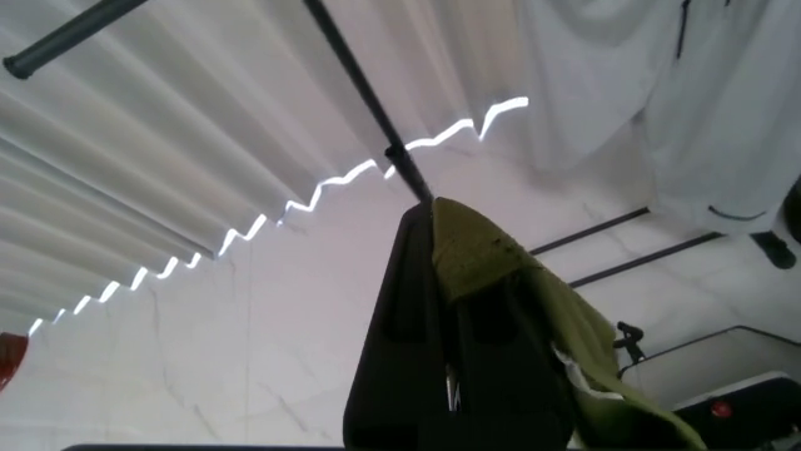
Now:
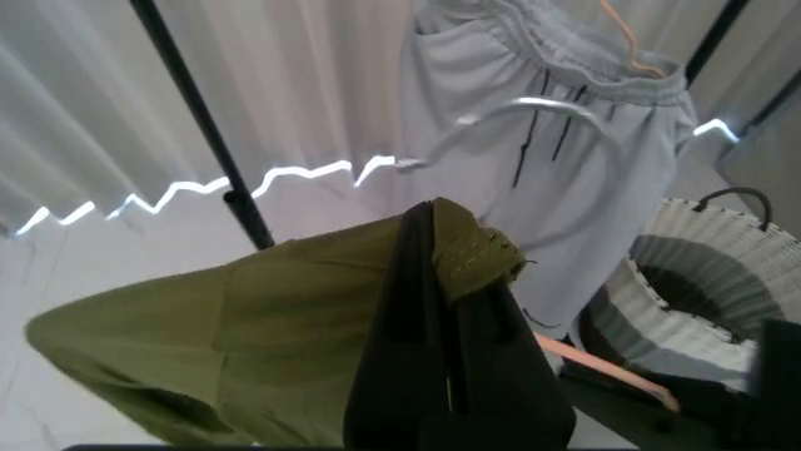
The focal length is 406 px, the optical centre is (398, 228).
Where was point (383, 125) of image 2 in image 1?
[495, 71]
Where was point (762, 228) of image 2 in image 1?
out of view
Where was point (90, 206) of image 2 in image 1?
[263, 218]
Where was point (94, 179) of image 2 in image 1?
[260, 195]
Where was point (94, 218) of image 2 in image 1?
[268, 228]
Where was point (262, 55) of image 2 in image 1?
[369, 38]
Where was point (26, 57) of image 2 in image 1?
[198, 104]
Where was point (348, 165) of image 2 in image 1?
[469, 122]
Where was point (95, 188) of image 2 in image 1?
[262, 203]
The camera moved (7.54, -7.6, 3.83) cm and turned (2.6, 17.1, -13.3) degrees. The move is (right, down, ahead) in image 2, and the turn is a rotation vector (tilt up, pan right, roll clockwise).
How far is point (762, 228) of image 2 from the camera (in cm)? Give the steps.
Same point in image 1: out of view, so can't triangulate
Depth by eye ~ 90.7 cm
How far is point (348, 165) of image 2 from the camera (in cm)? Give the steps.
Same point in image 1: (469, 122)
Lens distortion: small
With the camera's turn undone = (469, 122) rotated by (-2.6, -17.1, 13.3) degrees = (368, 148)
Shift in x = 368 - 348 = 20 px
Pixels from centre = 368 - 398 = -30 px
Depth = (focal length * move right - pixels from centre * move ahead) / shift = (406 * 7.54 - (-30) * 3.83) / 20 = (3061.24 - (-114.9)) / 20 = 3176.14 / 20 = 158.8 cm
